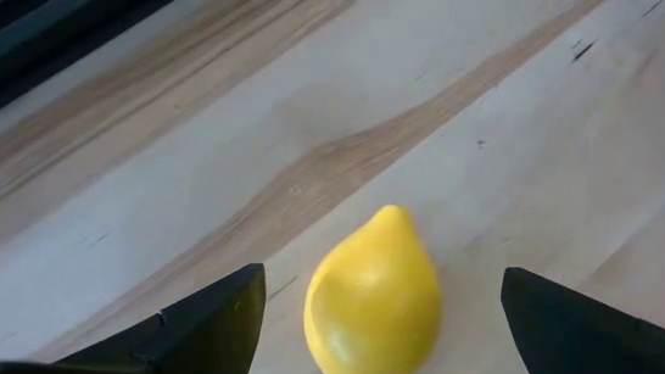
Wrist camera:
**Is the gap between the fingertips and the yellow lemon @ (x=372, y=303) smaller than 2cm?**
yep

